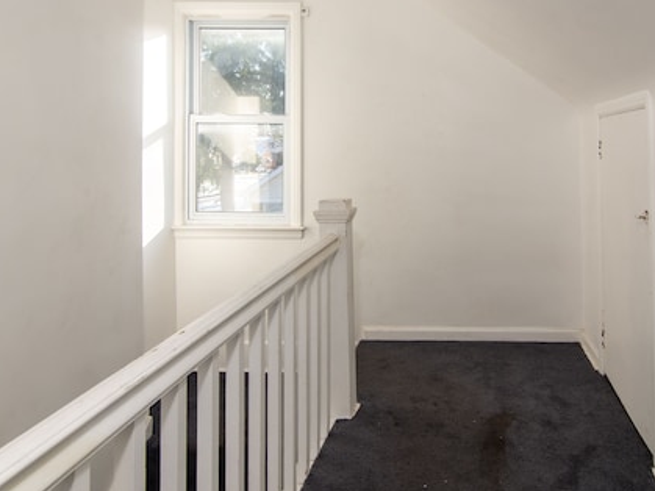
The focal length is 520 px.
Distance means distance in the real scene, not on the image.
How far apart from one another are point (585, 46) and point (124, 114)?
5.91 ft

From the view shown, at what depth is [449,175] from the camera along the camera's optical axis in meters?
3.20

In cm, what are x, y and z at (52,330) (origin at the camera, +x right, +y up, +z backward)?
(-90, -28, -166)

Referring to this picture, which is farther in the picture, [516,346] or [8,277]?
[516,346]

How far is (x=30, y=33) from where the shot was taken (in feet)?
4.87

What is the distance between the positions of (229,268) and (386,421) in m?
1.35

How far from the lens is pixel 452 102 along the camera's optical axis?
10.3 feet

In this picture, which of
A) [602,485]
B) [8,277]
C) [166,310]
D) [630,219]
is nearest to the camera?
[8,277]

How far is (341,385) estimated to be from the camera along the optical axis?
7.58 feet

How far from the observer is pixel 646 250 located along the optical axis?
2.11 m

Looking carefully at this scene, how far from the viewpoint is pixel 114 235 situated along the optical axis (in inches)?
81.9

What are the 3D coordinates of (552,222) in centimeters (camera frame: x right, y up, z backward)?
(134, 14, -319)

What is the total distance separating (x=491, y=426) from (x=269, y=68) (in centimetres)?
231

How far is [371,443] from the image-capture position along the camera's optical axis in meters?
2.15

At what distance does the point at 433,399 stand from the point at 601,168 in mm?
1461

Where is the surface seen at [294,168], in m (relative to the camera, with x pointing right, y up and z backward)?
(-0.20, 0.47, -3.15)

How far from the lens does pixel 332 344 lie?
2.29 meters

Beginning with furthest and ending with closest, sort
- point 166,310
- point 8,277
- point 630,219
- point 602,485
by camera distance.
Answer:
point 166,310
point 630,219
point 602,485
point 8,277

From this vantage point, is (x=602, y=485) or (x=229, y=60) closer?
(x=602, y=485)

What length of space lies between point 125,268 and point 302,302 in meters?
0.86

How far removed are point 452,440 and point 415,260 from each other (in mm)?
1295

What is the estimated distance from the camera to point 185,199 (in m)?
3.11

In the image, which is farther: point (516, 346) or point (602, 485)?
point (516, 346)
